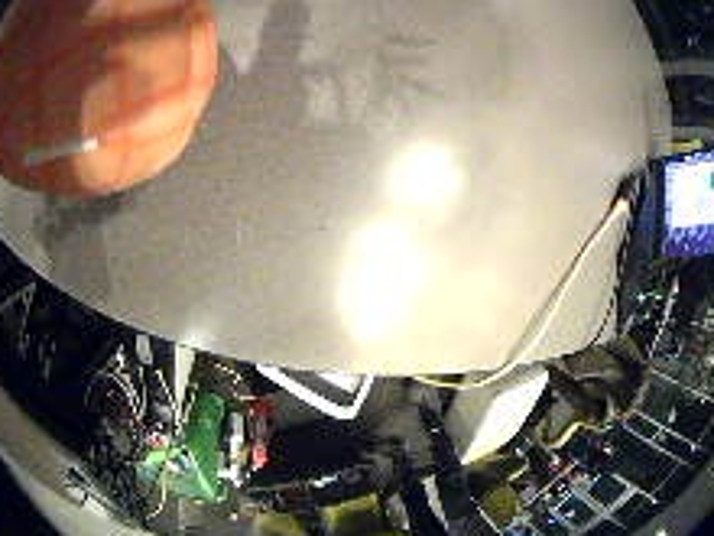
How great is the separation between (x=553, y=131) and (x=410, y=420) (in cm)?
152.3

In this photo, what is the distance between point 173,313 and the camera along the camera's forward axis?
0.106m

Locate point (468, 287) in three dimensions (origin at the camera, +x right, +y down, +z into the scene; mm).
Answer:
(75, 15, 156)

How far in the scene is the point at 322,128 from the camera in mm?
96

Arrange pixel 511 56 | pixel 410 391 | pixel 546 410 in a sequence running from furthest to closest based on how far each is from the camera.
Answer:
1. pixel 546 410
2. pixel 410 391
3. pixel 511 56

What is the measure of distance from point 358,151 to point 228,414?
1208 millimetres

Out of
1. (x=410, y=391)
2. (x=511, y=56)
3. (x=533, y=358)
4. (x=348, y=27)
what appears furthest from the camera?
(x=410, y=391)

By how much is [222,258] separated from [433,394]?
139.6 cm

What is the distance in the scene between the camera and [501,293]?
0.171 metres

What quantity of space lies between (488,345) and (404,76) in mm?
207

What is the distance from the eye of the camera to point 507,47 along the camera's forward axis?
10.2 cm

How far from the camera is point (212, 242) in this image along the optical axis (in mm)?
101

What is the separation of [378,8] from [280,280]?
0.488 feet

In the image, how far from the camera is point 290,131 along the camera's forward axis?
0.305 ft

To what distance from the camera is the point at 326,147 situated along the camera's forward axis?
100 mm

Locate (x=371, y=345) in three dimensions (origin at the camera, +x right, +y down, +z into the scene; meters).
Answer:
(0.008, 0.047, 0.146)

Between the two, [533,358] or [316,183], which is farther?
[533,358]

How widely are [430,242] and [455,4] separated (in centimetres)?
15.2

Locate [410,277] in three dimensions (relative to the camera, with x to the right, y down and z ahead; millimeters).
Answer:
(30, 6, 138)

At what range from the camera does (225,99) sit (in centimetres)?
8.0

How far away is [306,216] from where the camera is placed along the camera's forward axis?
10.9cm

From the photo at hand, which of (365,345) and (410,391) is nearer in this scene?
(365,345)

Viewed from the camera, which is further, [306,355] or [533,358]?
[533,358]
